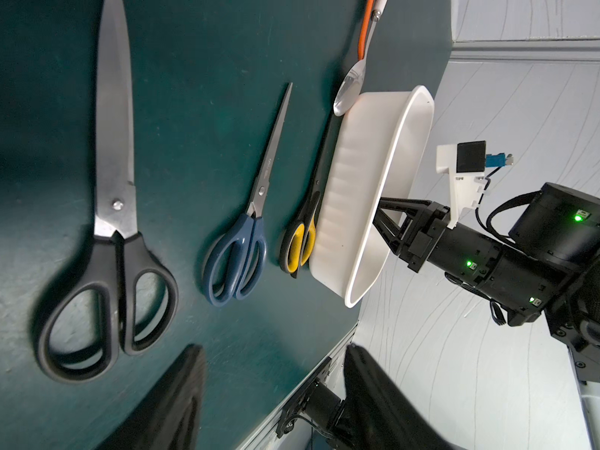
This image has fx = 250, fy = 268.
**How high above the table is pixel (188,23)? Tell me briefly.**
Measured up from the table, pixel (188,23) is at 0.0 in.

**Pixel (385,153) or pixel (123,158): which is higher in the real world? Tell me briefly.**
The one that's higher is pixel (385,153).

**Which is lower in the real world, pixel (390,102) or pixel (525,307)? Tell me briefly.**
The one that's lower is pixel (390,102).

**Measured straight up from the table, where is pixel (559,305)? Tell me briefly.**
Pixel (559,305) is 9.0 in above the table.

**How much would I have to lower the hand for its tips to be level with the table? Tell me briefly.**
The tool tip's height over the table is 3.7 in.

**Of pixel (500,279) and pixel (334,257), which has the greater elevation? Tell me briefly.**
Of pixel (500,279) and pixel (334,257), pixel (500,279) is higher.

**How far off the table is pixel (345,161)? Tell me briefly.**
Measured up from the table, pixel (345,161) is at 0.8 in.

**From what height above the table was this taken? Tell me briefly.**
The camera is 5.1 in above the table.

